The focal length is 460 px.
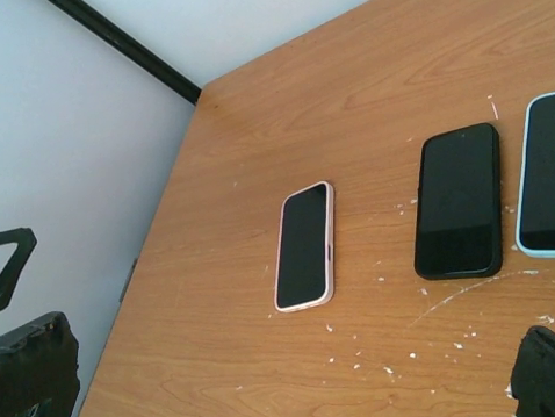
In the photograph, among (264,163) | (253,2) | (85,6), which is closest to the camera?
(264,163)

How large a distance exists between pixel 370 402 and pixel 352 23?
53.4cm

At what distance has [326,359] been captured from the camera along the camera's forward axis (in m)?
0.447

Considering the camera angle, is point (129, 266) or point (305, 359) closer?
point (305, 359)

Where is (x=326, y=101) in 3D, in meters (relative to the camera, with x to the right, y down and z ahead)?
(0.070, -0.151, 0.635)

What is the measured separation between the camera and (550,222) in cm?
34.1

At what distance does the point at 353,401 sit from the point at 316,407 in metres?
0.041

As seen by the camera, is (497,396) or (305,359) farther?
(305,359)

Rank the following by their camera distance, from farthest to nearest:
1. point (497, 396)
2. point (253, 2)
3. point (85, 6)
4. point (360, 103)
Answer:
point (85, 6) > point (253, 2) > point (360, 103) > point (497, 396)

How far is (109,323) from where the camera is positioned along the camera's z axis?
85.1 centimetres

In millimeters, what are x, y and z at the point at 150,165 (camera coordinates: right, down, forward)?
(-263, -90, 947)

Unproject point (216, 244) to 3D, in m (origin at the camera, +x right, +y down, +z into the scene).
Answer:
(-0.088, 0.051, 0.665)

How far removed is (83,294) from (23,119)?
323 millimetres

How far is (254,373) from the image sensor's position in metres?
0.504

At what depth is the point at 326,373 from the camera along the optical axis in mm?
440

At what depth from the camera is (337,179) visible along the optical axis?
548mm

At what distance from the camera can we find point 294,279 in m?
0.509

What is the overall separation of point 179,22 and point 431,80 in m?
0.531

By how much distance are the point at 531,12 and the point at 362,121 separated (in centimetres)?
21.5

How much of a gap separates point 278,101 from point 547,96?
422 millimetres

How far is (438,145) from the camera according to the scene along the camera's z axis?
448 mm

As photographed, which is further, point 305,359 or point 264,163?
point 264,163

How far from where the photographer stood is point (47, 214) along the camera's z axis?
0.797 metres
